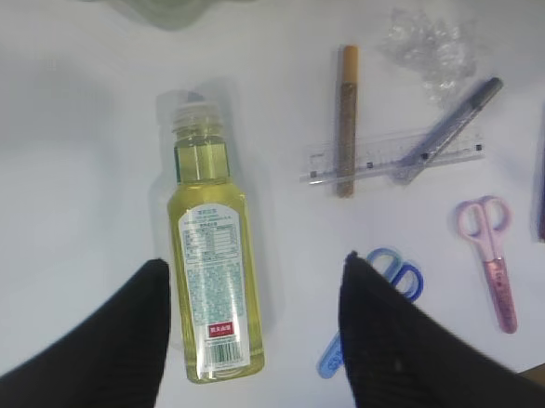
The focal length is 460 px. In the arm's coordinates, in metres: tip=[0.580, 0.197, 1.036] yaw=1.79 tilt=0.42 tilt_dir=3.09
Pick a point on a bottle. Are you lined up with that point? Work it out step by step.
Bottle: at (215, 260)
Going straight down, the gripper lands at: (217, 224)
Offset right in the image ~ -0.001 m
Offset up in the image ~ -0.025 m
Image right, in the arm's axes = (cos(yaw), sin(yaw)) = (cos(1.79), sin(1.79)) = (-0.217, 0.976)
Image up, in the arm's axes = (-sin(yaw), cos(yaw)) = (-0.976, -0.217)
Move = offset right * image right + offset up * image up = -0.001 * (-0.217, 0.976) + (-0.025) * (-0.976, -0.217) = (0.025, 0.004) m
New position = tip + move = (0.580, 0.197) + (0.025, 0.004) = (0.605, 0.201) m
Distance to move = sqrt(0.025**2 + 0.004**2) = 0.025 m
Lined up (within 0.02 m)? 0.025 >= 0.02, so no
